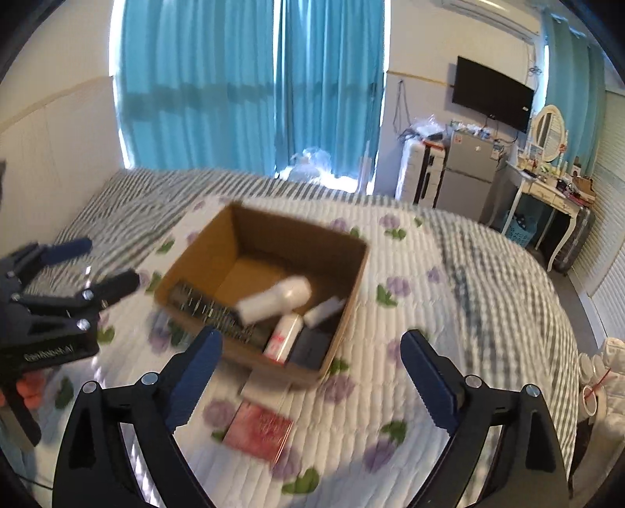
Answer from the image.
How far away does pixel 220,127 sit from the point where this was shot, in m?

1.29 meters

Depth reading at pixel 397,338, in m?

0.31 meters

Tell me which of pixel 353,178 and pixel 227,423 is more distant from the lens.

pixel 353,178

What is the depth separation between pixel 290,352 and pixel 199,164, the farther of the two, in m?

0.99 meters

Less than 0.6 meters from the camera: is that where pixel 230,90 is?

no

